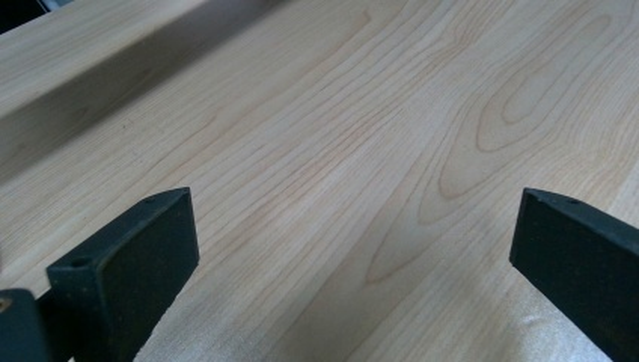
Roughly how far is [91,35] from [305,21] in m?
0.18

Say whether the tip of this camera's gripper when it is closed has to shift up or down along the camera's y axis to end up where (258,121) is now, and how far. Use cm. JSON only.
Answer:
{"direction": "up", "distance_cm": 3.6}

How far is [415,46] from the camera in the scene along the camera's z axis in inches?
6.58

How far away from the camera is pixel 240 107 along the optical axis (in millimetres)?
162

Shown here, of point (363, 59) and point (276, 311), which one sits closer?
point (276, 311)

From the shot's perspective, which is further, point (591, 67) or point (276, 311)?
point (591, 67)

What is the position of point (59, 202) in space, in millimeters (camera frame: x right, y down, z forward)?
(-115, 9, 143)

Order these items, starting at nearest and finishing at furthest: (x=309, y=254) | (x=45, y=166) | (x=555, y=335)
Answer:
(x=555, y=335)
(x=309, y=254)
(x=45, y=166)

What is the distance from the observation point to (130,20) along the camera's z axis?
10.24 inches

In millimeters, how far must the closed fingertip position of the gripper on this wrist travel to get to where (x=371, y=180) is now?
14

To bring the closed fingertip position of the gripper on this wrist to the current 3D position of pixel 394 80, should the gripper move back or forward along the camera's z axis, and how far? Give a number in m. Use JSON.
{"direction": "forward", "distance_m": 0.040}

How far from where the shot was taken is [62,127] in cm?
18.0

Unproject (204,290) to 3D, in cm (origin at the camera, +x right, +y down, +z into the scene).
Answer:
(-3.7, 3.5, 10.6)

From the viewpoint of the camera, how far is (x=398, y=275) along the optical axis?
0.319 ft

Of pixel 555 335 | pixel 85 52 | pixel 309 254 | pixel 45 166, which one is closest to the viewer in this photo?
pixel 555 335

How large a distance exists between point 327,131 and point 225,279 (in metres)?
0.07

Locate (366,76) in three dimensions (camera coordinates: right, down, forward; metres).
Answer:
(0.023, -0.051, 0.159)

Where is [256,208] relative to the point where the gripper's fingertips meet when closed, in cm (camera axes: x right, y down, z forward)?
(-3.3, 0.3, 0.8)

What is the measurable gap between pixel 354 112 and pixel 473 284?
0.277ft

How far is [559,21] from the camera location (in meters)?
0.16

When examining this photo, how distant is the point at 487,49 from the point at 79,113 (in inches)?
8.71

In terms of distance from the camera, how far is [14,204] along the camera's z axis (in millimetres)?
148

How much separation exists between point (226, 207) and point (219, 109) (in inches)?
2.46

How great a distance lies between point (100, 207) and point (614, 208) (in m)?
0.18

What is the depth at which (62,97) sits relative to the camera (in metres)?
0.20

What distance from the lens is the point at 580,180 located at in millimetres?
105

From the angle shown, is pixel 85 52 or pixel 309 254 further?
pixel 85 52
